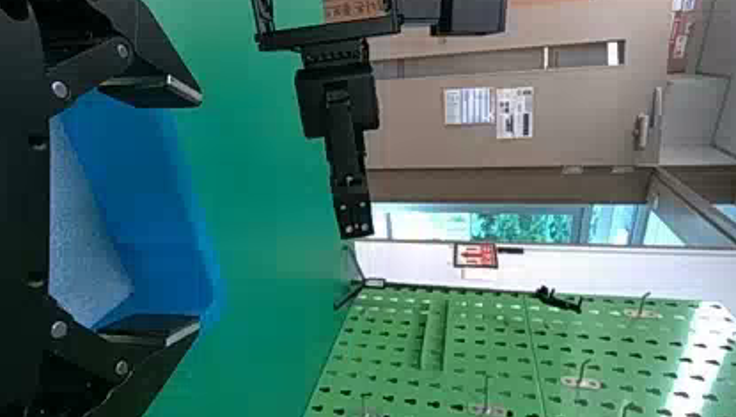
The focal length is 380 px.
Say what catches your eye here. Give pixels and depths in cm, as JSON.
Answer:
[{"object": "blue bin", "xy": [156, 190], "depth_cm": 33.8}]

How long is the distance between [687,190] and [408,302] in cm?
167.5

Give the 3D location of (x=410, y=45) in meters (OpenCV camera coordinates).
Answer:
(0.277, -1.063, 2.494)

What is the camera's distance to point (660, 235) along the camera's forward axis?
2.35 m

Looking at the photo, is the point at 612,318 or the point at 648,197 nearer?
the point at 612,318

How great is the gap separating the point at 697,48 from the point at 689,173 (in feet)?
3.17

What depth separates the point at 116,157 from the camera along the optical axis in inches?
12.94

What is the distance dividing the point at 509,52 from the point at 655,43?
0.76 m

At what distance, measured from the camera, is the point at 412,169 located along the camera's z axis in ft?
8.93

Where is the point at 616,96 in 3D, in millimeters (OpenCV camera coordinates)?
(1440, -649, 2195)

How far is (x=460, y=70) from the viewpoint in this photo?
2.46m

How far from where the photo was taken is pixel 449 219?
3101 millimetres

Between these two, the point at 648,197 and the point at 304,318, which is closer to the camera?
the point at 304,318

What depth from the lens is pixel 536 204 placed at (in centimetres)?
278.8

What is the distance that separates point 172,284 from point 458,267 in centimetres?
123.5

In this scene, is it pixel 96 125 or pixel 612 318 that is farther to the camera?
pixel 612 318

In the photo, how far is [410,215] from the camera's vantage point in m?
3.18

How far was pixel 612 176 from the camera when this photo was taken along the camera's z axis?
92.06 inches
